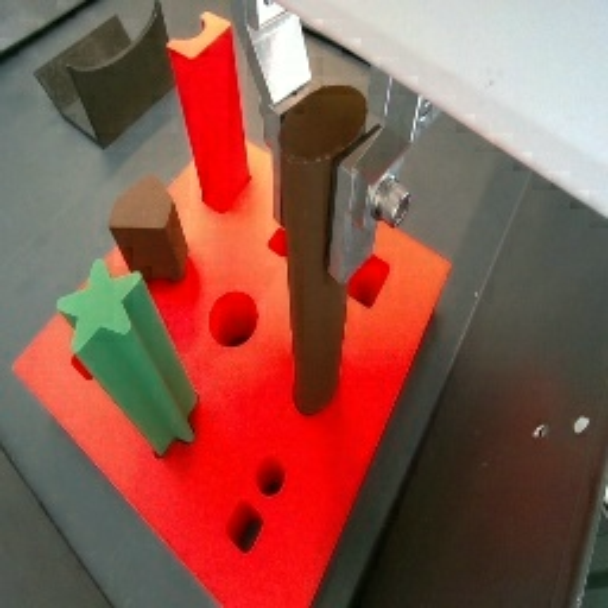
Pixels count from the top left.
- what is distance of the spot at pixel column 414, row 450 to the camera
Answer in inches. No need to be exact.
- ~11 inches
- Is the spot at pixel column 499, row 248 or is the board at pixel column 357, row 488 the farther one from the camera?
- the spot at pixel column 499, row 248
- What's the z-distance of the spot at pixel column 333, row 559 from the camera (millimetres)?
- ~242 millimetres
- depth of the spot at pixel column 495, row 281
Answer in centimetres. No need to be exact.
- ~32 centimetres
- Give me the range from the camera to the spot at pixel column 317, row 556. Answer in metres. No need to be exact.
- ~0.20 metres
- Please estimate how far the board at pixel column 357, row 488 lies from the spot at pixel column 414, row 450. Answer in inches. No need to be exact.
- ~3 inches
